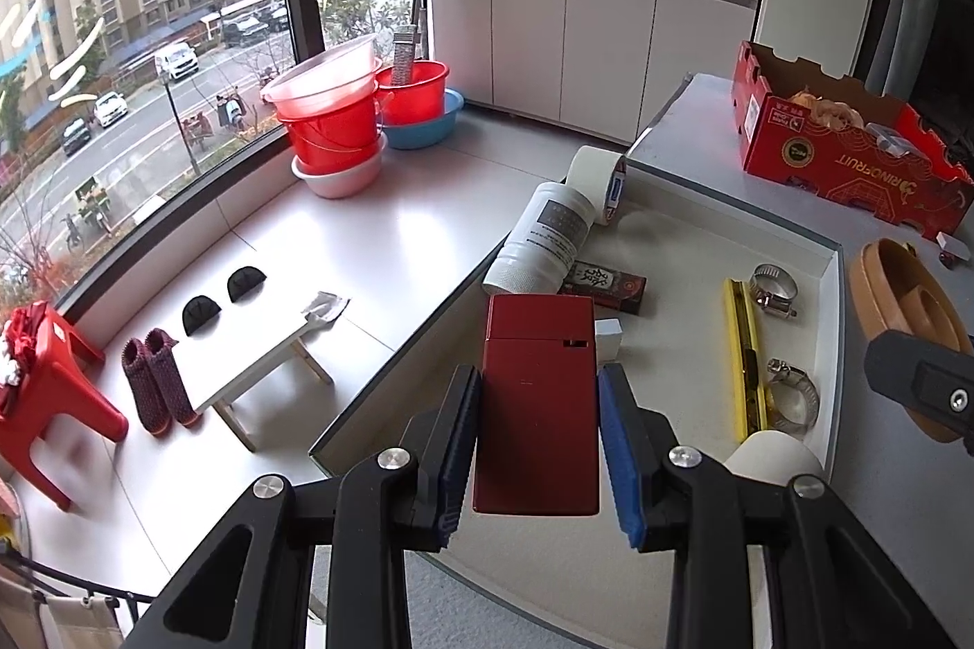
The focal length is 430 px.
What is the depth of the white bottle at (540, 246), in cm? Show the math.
Real size ≈ 3.6 cm
Opposite edges: (513, 230), (571, 264)
Apparent size = √((571 − 513)² + (264 − 230)²) = 67 px
Depth = focal length × real size ÷ apparent size = 430 × 3.6 ÷ 67 = 23.1 cm
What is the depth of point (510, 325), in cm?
12.5
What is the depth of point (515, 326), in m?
0.125
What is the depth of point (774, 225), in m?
0.274
